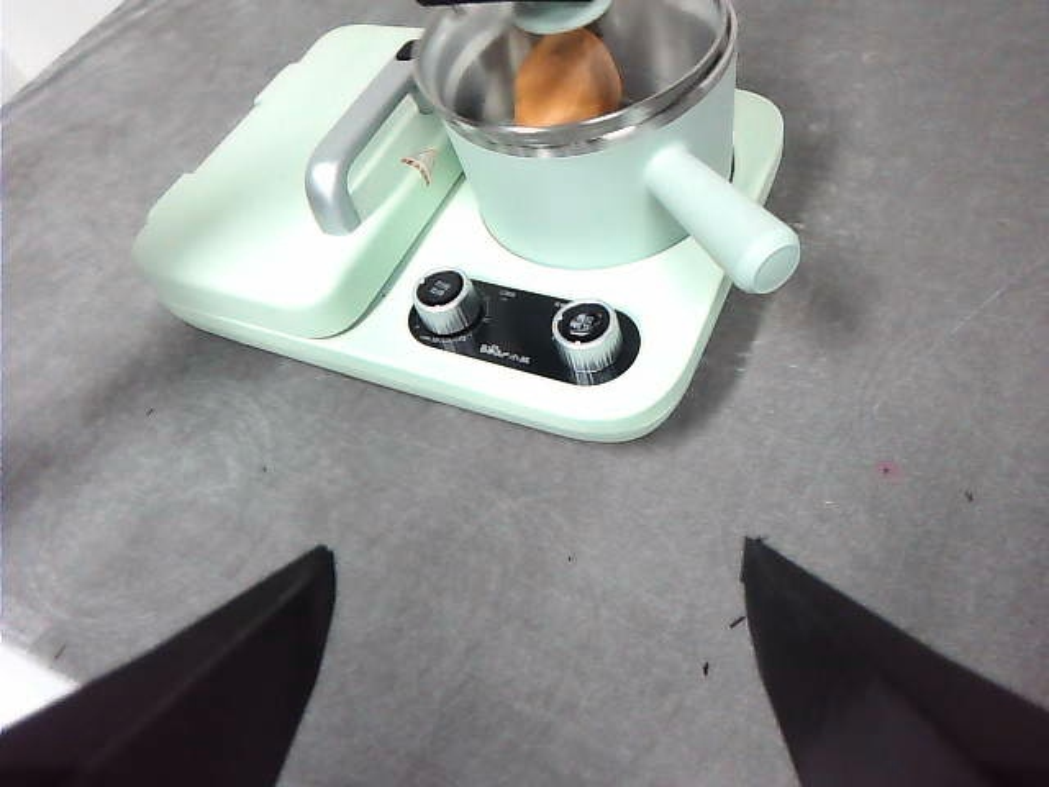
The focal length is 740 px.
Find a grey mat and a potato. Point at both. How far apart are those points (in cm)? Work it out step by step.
Grey mat: at (918, 494), depth ~ 35.5 cm
Potato: at (566, 74), depth ~ 37.2 cm
Offset across the image ~ 26.8 cm
Depth offset = 37.2 - 35.5 = 1.7 cm
Distance = sqrt(offset across the image**2 + depth offset**2) = sqrt(26.8**2 + 1.7**2) = 26.9 cm
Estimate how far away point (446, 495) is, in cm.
41.0
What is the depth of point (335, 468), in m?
0.44
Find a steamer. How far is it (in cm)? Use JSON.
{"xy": [590, 187], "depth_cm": 35.8}
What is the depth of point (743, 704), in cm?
32.0
